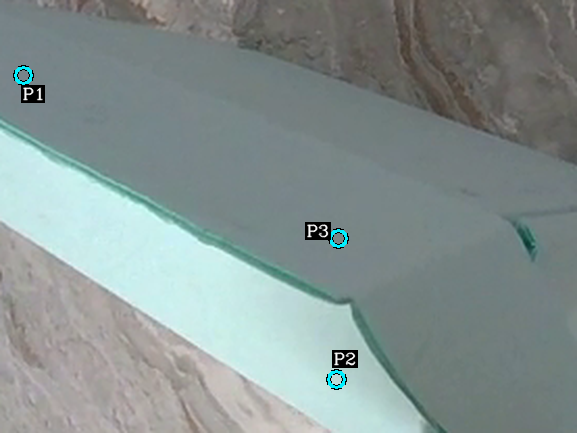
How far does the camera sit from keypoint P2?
About 11.8 cm
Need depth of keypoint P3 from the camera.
About 9.5 cm
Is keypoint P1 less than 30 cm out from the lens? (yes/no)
Yes
